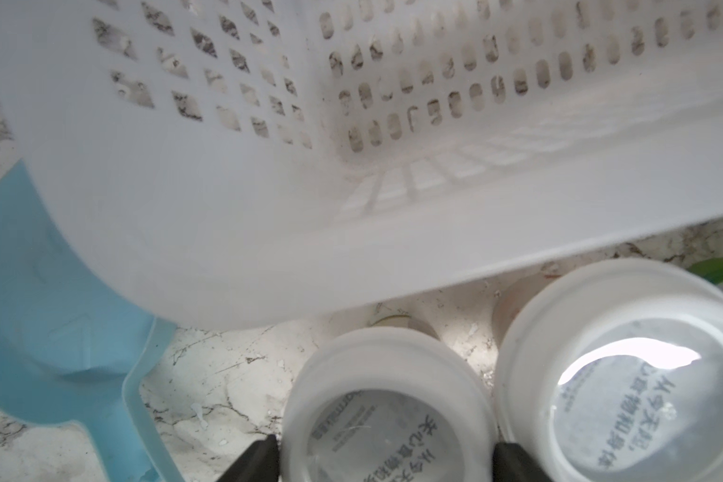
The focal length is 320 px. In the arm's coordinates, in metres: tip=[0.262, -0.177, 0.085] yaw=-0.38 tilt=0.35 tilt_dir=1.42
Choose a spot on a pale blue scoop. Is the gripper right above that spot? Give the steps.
Pale blue scoop: pixel (38, 331)
Going straight down, the gripper lands at: (384, 456)
Offset right in the picture ≈ -0.206 m
Offset up in the picture ≈ 0.011 m
Picture right, in the arm's axes = (cos(yaw), sin(yaw)) = (cos(-0.38), sin(-0.38)) = (0.929, -0.371)
Picture up, in the arm's axes = (-sin(yaw), cos(yaw)) = (0.371, 0.929)
Move = offset right * picture right + offset up * picture up = -0.206 * (0.929, -0.371) + 0.011 * (0.371, 0.929) = (-0.187, 0.087) m
Goal = tip + move = (0.262, -0.177) + (-0.187, 0.087) = (0.075, -0.090) m
Length of the move = sqrt((-0.187)^2 + 0.087^2) = 0.206 m
Lined up (within 0.02 m)? 0.206 >= 0.02, so no
